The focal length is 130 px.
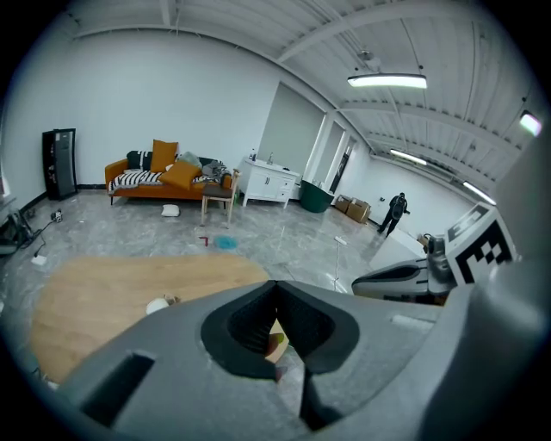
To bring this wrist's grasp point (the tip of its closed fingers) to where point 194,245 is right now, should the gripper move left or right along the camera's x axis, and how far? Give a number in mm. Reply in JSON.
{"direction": "left", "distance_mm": 779}

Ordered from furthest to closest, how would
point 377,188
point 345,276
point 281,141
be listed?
point 377,188, point 281,141, point 345,276

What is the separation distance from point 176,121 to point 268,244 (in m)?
2.241

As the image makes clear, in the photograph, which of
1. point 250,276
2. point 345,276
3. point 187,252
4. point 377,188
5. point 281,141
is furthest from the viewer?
point 377,188

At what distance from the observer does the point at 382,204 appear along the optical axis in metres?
4.231

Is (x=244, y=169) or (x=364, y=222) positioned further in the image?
(x=364, y=222)

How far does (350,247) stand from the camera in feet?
6.704

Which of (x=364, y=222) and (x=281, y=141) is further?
(x=364, y=222)

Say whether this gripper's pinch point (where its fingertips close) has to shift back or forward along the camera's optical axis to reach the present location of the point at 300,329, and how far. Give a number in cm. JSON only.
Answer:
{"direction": "back", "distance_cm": 3.9}

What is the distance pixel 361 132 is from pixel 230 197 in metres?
4.454

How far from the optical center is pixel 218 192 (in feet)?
4.447

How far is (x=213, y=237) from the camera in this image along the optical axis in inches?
51.10

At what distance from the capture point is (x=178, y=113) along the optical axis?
4.469 feet

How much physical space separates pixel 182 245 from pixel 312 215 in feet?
8.378

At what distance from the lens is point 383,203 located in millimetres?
4199

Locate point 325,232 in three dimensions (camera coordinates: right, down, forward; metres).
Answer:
(0.898, 0.306, 2.269)

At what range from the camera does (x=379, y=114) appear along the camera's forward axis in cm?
209.0

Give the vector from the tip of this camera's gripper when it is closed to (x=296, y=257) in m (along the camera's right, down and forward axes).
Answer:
(0.231, 0.412, 1.320)

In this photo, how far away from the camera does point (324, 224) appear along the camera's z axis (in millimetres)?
2646

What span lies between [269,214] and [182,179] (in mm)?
1430

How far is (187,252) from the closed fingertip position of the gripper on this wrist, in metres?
1.212

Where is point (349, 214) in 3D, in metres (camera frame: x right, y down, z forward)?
(2.451, -0.071, 4.006)

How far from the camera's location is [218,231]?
4.645 ft

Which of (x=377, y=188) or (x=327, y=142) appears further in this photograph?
(x=377, y=188)

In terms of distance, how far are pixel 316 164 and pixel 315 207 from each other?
1.193 meters

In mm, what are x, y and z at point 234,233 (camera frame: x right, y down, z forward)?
(-478, 207, 1477)

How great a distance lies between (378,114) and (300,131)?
2.030 metres
